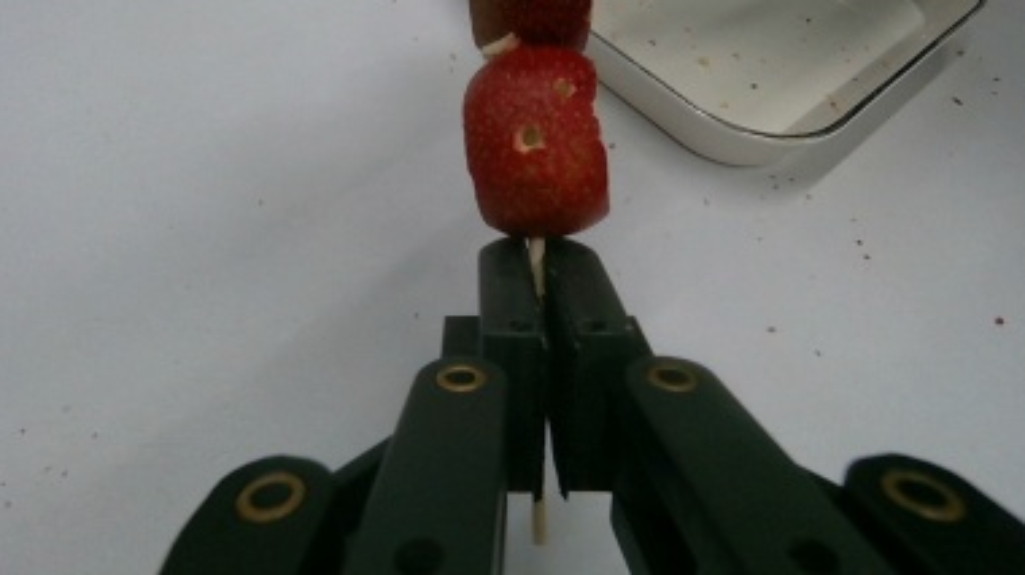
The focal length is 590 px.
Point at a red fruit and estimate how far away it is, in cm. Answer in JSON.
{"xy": [532, 147], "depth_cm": 7.7}
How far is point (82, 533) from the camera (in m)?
0.106
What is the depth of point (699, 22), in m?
0.201
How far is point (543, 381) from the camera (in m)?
0.077
